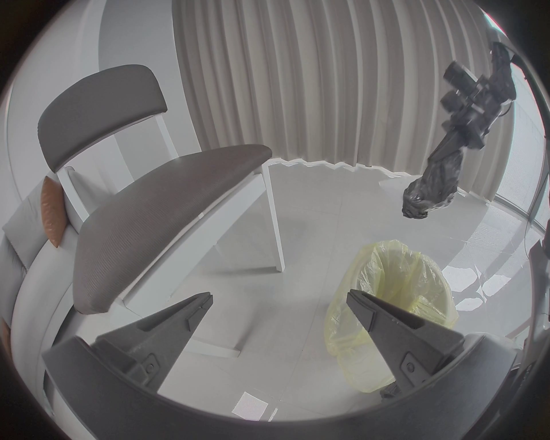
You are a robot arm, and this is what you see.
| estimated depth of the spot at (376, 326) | 6 cm |
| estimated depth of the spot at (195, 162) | 28 cm |
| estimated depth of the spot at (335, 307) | 23 cm |
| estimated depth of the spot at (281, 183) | 117 cm |
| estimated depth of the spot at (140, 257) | 11 cm |
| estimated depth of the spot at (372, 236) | 64 cm |
